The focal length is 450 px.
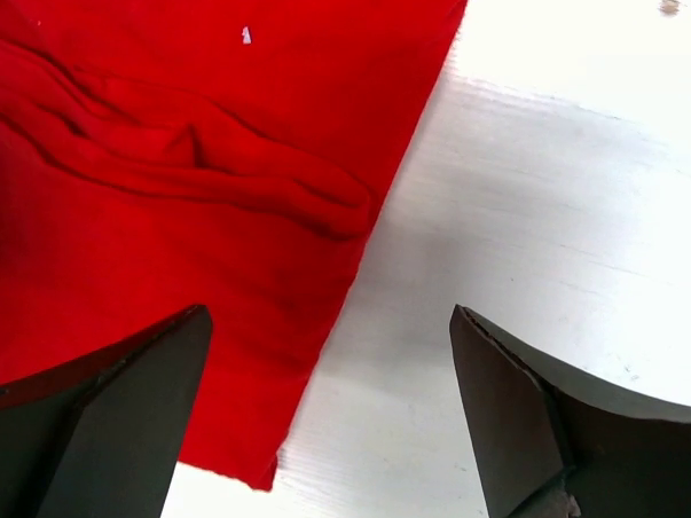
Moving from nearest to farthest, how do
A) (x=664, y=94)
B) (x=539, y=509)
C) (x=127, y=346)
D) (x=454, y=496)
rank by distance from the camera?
(x=539, y=509), (x=127, y=346), (x=664, y=94), (x=454, y=496)

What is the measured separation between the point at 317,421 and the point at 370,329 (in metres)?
0.07

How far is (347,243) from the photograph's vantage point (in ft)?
0.65

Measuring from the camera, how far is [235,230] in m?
0.20

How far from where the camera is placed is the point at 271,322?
0.22 meters

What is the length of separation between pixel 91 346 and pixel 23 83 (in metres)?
0.13

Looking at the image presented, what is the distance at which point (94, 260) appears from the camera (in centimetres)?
21.6

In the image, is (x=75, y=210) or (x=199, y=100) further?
(x=75, y=210)

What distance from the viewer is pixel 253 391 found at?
0.24 meters

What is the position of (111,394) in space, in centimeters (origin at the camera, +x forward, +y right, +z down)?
(8.7, -4.6, 2.6)

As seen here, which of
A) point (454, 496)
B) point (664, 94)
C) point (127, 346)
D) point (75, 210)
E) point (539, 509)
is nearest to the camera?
point (539, 509)

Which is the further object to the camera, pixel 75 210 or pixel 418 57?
pixel 75 210

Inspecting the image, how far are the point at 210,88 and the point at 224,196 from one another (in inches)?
1.74

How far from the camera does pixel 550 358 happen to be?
95mm

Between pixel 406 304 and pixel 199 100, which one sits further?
pixel 406 304

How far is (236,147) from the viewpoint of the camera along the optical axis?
18.8 cm

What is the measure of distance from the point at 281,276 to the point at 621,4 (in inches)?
6.53

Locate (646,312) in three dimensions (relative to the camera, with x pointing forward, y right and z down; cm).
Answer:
(19.7, 13.4, 2.4)

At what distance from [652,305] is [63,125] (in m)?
0.27

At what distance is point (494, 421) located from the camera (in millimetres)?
105

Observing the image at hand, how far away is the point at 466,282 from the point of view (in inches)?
8.07

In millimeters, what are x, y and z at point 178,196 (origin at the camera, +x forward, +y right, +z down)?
(200, -74, -28)

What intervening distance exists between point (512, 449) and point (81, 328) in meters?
0.22
